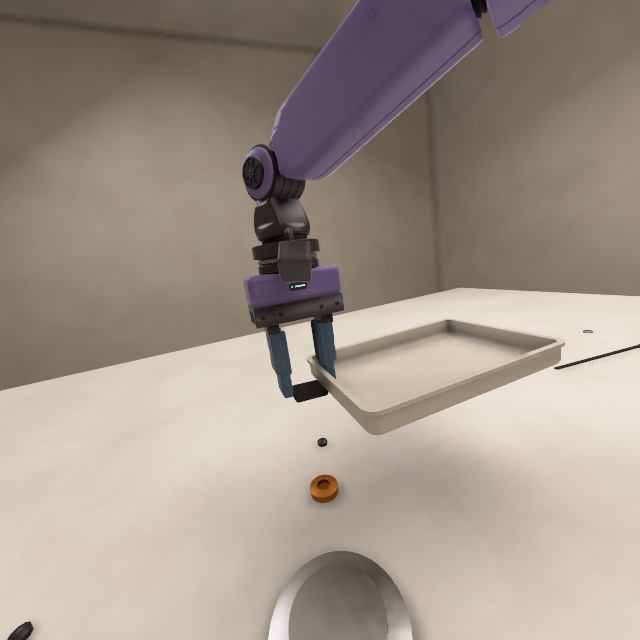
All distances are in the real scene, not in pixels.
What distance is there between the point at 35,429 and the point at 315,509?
735 millimetres

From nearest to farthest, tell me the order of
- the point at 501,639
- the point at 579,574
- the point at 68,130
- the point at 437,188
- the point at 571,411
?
the point at 501,639, the point at 579,574, the point at 571,411, the point at 68,130, the point at 437,188

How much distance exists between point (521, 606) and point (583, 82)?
2.456m

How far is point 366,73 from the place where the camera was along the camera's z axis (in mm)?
177

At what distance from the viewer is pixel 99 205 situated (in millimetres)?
1812

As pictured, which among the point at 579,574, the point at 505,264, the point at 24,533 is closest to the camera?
the point at 579,574

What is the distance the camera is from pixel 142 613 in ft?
0.815

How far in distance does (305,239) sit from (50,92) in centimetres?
249.0

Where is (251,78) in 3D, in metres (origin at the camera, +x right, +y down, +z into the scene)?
(-0.502, -1.770, 2.008)

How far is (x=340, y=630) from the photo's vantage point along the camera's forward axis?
0.667 ft

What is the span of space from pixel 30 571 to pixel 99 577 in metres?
0.093

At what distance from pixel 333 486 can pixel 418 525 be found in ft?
0.338

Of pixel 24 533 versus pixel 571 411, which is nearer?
pixel 24 533

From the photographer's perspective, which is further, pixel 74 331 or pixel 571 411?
pixel 74 331

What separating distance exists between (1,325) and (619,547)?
2.727m

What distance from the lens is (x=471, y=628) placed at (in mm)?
207

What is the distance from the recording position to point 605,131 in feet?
4.960

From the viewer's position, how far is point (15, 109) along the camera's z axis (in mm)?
1610

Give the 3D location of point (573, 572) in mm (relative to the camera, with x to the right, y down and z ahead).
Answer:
(214, 213, 231)

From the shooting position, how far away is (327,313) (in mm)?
289

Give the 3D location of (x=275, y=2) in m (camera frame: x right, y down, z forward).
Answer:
(-0.276, -1.967, 1.697)

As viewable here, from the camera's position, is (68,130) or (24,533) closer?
(24,533)

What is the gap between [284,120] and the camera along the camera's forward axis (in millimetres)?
226
